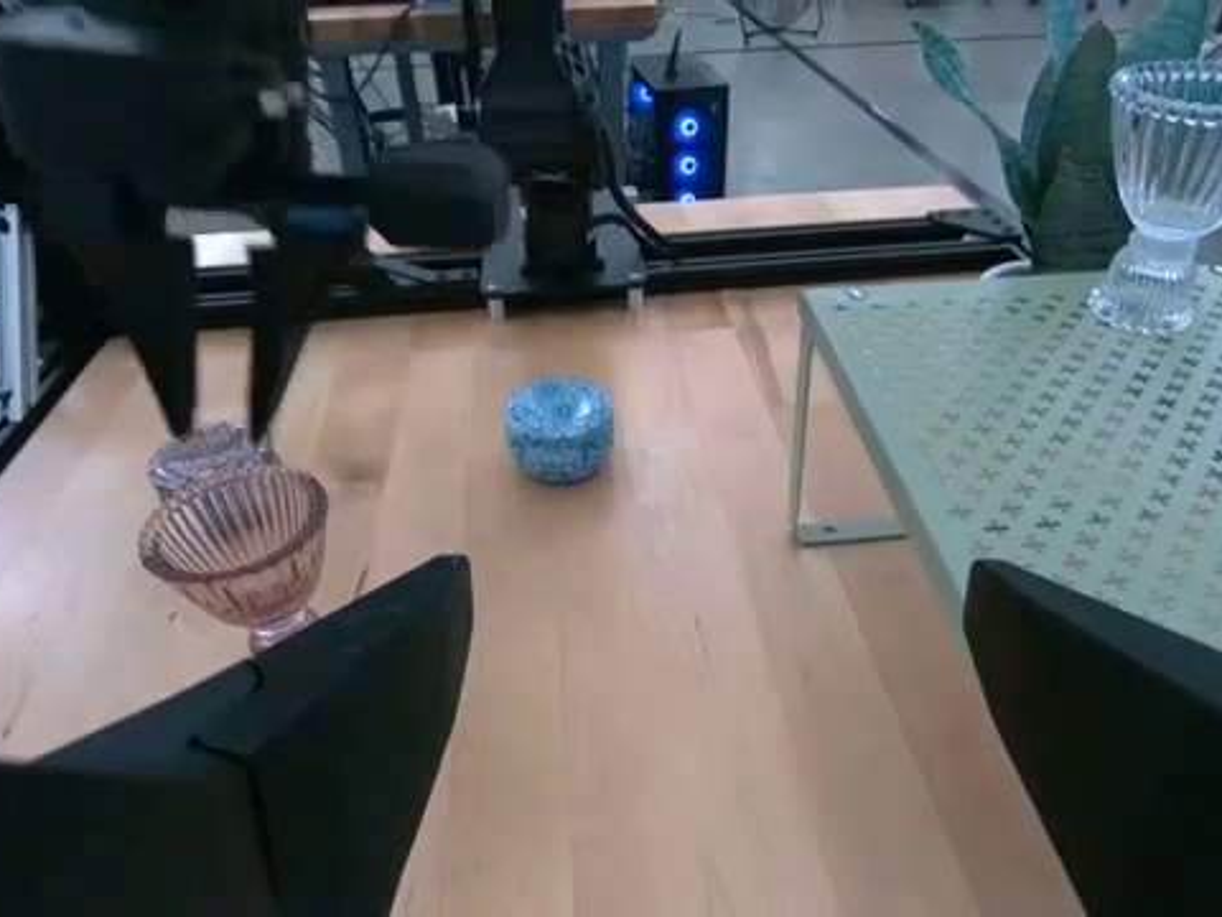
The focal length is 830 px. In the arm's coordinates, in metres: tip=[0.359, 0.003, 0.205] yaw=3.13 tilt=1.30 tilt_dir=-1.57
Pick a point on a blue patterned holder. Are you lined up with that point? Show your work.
Blue patterned holder: at (561, 408)
Going straight down, the gripper lands: below the picture
Gap right in the picture ~ -0.068 m
Gap up in the picture ~ 0.311 m
Picture right, in the arm's axes = (cos(yaw), sin(yaw)) = (cos(3.13), sin(3.13)) = (-1.000, 0.012)
Picture up, in the arm's axes = (-sin(yaw), cos(yaw)) = (-0.012, -1.000)
Move = gap right * picture right + gap up * picture up = -0.068 * (-1.000, 0.012) + 0.311 * (-0.012, -1.000) = (0.064, -0.312) m
New position = tip + move = (0.359, 0.003) + (0.064, -0.312) = (0.423, -0.309) m
Length of the move = sqrt(0.064**2 + (-0.312)**2) = 0.318 m
Lined up (within 0.02 m)? 0.318 >= 0.02, so no
